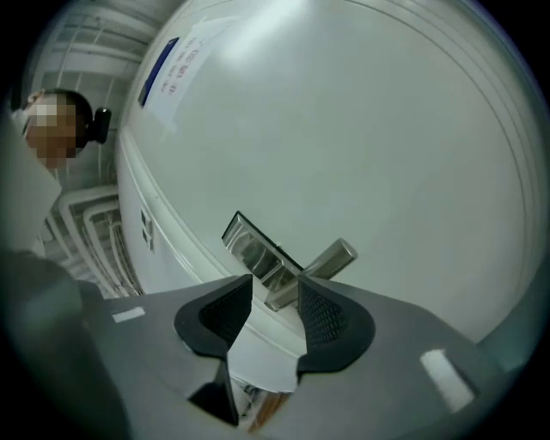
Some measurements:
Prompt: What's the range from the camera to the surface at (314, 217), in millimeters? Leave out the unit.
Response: 157

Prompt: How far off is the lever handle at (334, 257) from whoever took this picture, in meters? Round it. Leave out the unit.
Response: 0.10

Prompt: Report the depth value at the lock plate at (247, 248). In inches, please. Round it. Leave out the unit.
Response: 8

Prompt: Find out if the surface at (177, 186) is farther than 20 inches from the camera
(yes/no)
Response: No

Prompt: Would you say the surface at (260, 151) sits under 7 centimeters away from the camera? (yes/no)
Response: No

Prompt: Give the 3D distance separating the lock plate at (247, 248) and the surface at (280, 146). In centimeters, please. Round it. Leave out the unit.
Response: 15

